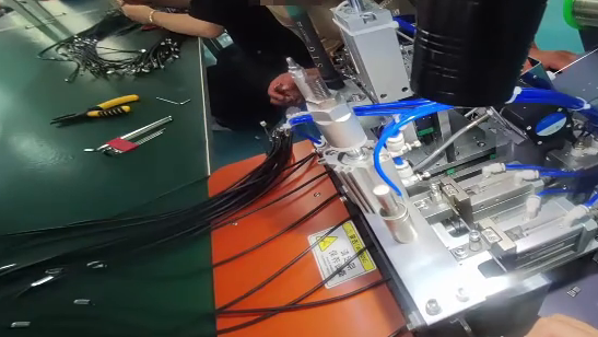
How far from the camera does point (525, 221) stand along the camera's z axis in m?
0.255

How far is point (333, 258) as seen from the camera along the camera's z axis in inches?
13.69

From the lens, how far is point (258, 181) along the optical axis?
486mm

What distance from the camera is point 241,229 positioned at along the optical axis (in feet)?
1.445

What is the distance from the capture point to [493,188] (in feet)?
1.006

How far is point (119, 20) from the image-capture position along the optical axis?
1704 mm

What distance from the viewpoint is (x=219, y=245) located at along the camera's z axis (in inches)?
17.02
